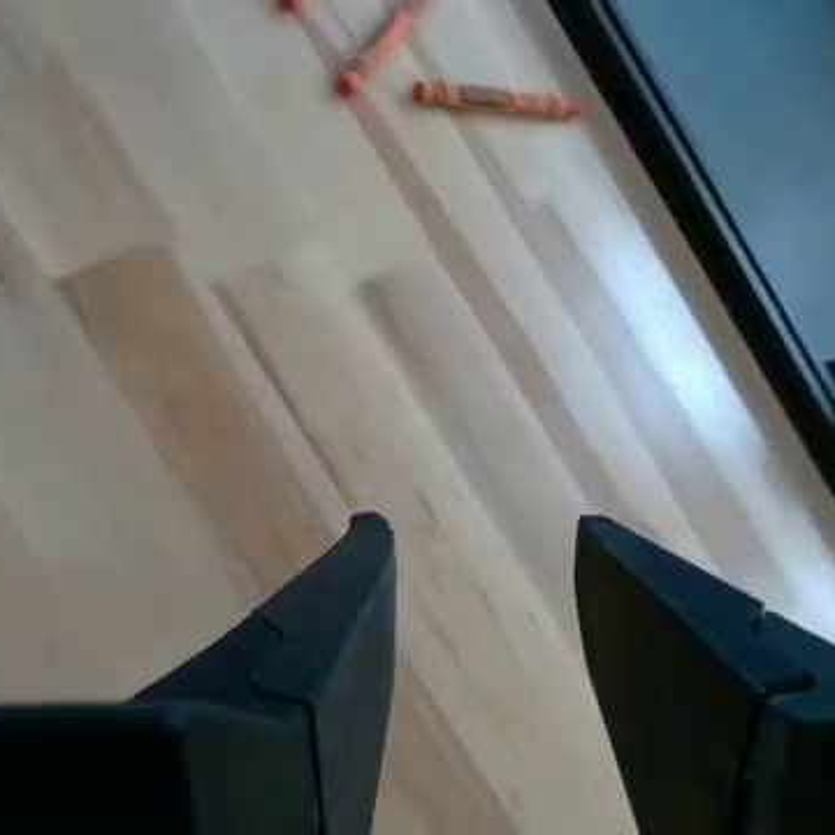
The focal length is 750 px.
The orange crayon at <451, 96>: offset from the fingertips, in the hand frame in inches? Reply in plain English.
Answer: 0.0 inches to the left, 2.8 inches up and 9.8 inches forward in the hand's frame.
